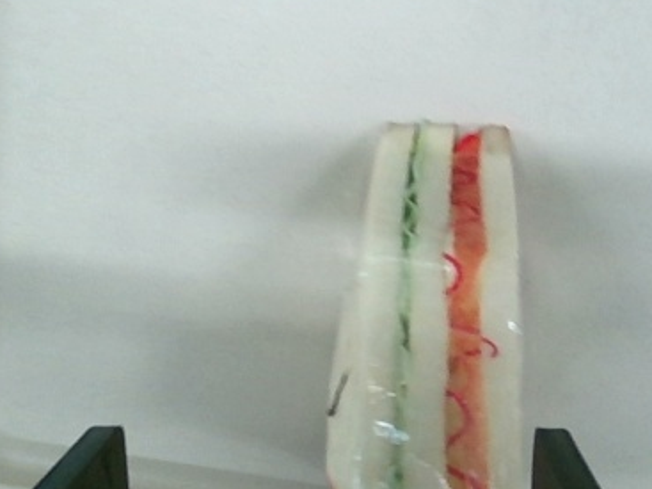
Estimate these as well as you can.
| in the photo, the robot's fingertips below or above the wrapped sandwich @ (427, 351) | below |
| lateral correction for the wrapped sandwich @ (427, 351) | right |
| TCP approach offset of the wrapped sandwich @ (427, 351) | 1.7in |
